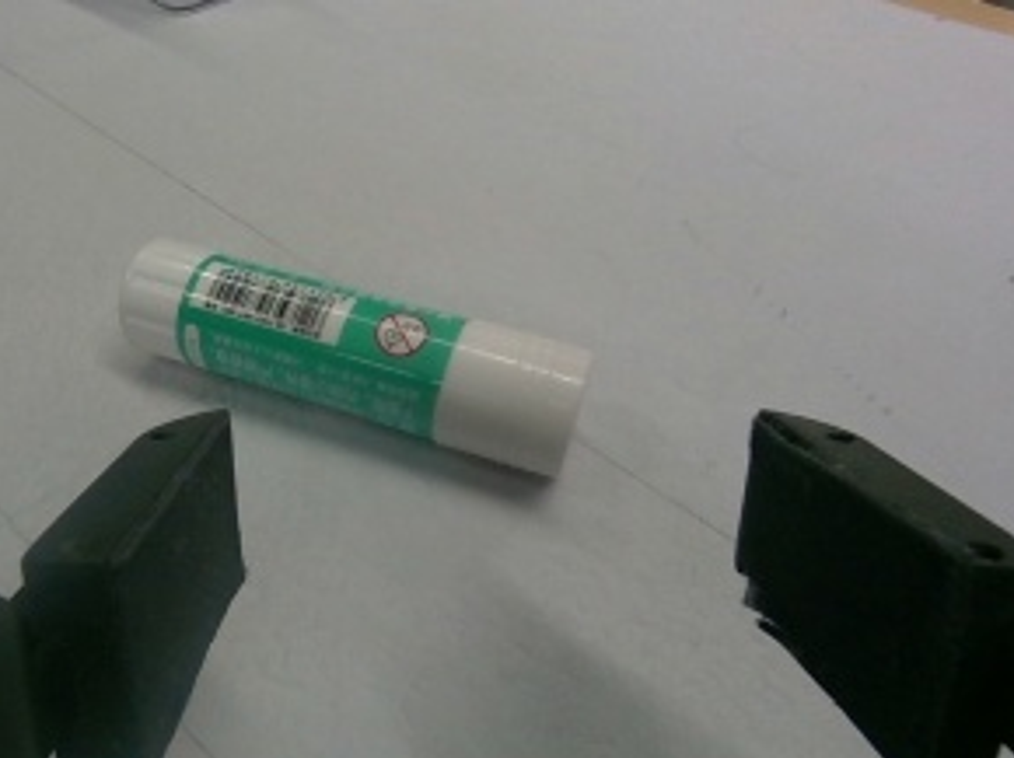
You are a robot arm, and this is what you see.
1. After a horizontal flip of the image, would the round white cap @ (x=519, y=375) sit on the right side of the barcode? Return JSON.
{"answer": "no"}
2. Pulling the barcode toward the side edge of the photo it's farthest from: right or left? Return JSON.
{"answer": "right"}
